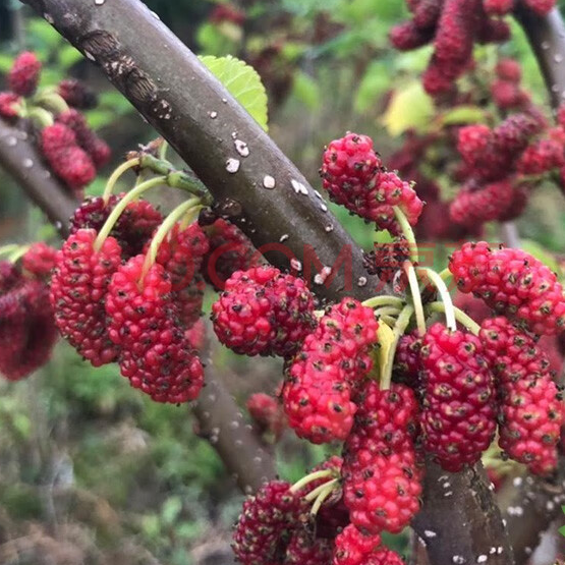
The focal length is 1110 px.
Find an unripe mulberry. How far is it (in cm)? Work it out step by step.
Location: (151, 334)
Opposite edges: (124, 263), (177, 403)
Size in pixels = sqrt((177 - 124)^2 + (403 - 263)^2) = 150 px
Actual size ≈ 3.0 cm
Depth = focal length * actual size / size in pixels = 1110 * 3.0 / 150 = 22.2 cm
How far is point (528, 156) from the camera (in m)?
0.34
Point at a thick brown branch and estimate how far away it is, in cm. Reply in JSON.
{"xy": [172, 94], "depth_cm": 21.2}
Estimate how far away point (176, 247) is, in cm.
22.6
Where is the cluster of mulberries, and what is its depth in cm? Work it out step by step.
Location: (133, 297)
Opposite edges: (93, 200), (178, 403)
Size in pixels = sqrt((178 - 93)^2 + (403 - 200)^2) = 220 px
Actual size ≈ 4.5 cm
Depth = focal length * actual size / size in pixels = 1110 * 4.5 / 220 = 22.7 cm
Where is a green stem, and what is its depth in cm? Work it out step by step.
Location: (394, 345)
Opposite edges: (382, 389), (407, 305)
Size in pixels = sqrt((407 - 382)^2 + (389 - 305)^2) = 88 px
Actual size ≈ 1.6 cm
Depth = focal length * actual size / size in pixels = 1110 * 1.6 / 88 = 20.2 cm
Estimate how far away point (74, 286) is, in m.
0.22
